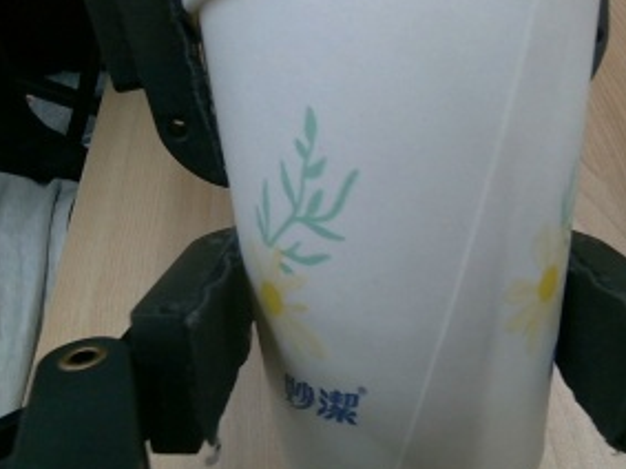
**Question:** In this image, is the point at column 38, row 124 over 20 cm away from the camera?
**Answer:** yep

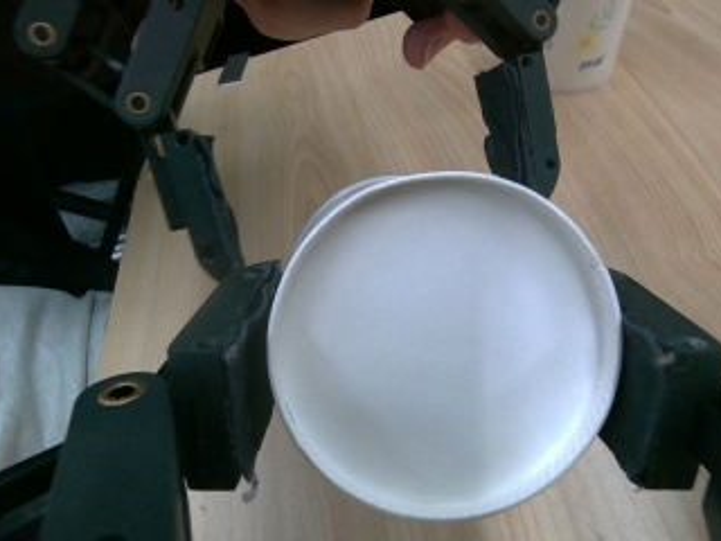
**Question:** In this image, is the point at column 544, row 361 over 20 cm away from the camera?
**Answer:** nope

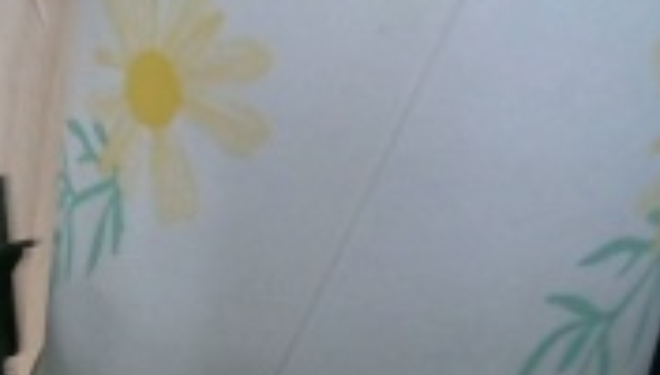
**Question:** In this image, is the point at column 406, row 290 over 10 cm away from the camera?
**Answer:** nope

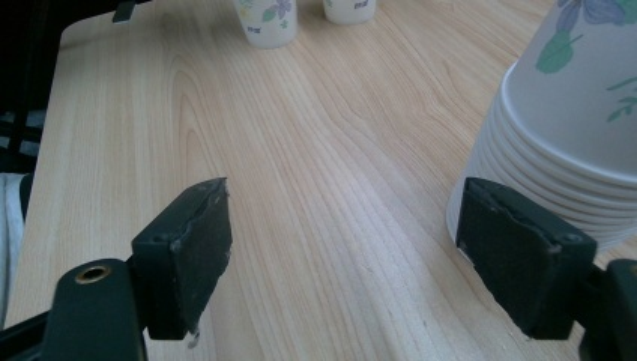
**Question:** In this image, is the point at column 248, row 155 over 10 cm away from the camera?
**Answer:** yep

